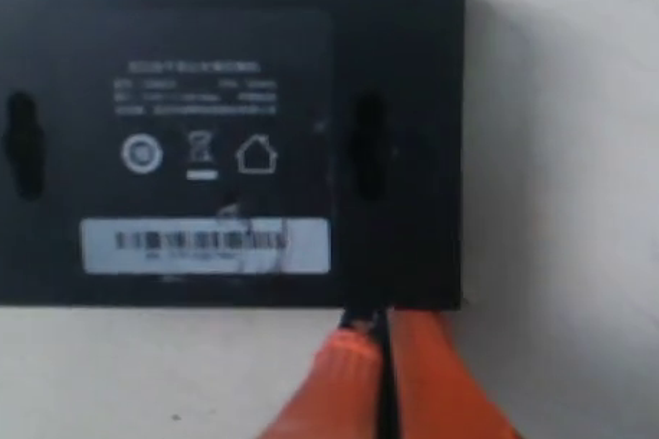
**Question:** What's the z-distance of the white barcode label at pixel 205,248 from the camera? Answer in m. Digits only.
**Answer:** 0.114

